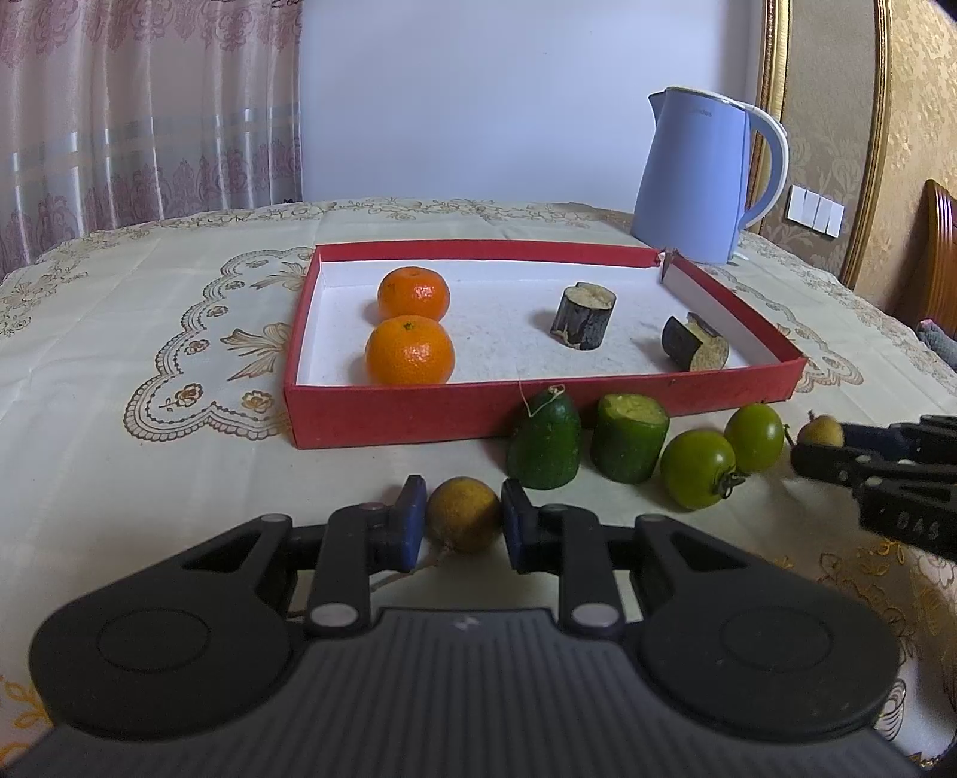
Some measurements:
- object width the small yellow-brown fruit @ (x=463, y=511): 0.026 meters
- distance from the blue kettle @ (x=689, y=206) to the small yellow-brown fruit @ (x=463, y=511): 0.525 meters
